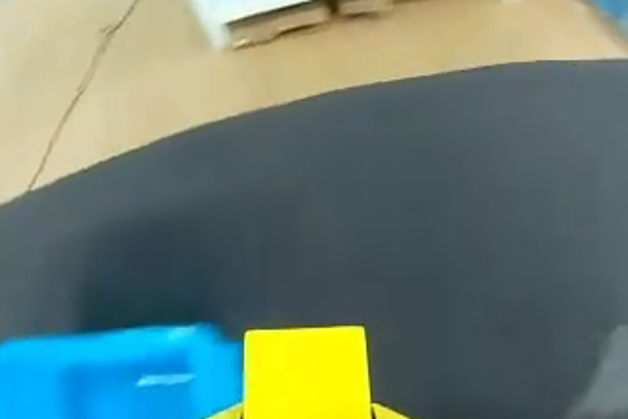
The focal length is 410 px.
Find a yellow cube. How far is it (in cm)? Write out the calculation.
Pixel: (309, 381)
Edges: (245, 392), (369, 386)
Apparent span = √((369 − 245)² + (392 − 386)²) = 124 px
Actual span ≈ 3.2 cm
Depth = focal length × actual span ÷ apparent span = 410 × 3.2 ÷ 124 = 10.6 cm
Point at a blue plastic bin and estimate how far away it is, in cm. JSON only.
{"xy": [70, 400], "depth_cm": 26.1}
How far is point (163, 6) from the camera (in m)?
1.420
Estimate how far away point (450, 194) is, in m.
0.262
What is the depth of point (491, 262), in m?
0.246
